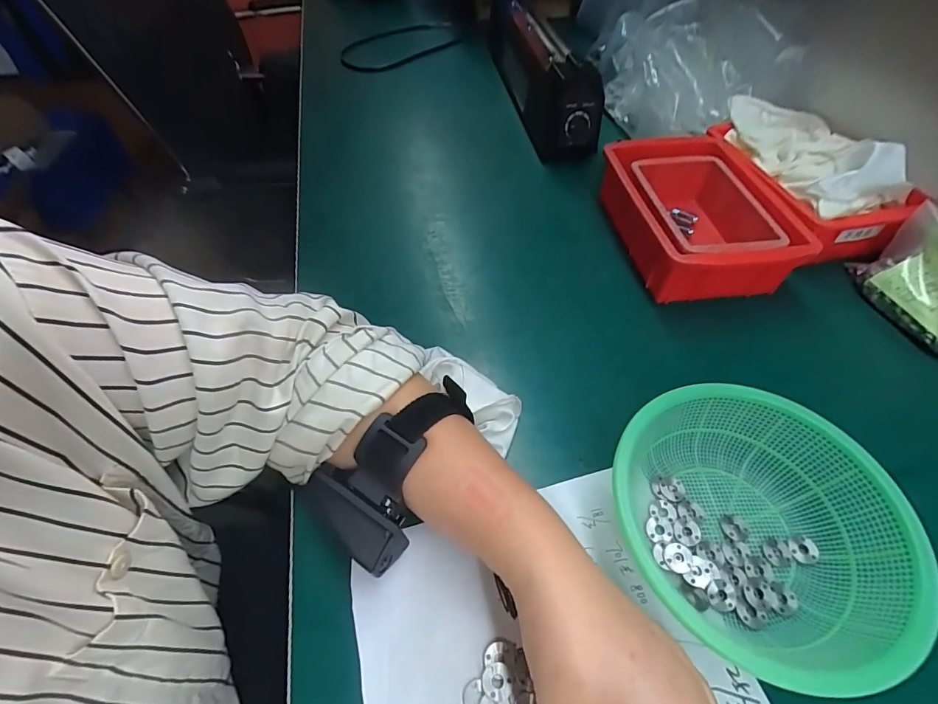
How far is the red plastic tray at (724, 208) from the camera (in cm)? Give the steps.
Edges: (615, 232), (812, 232)
Real size ≈ 20.3 cm
Size in pixels = 812 - 615 = 197 px
Focal length ≈ 430 px
Depth = focal length * real size / size in pixels = 430 * 20.3 / 197 = 44.3 cm
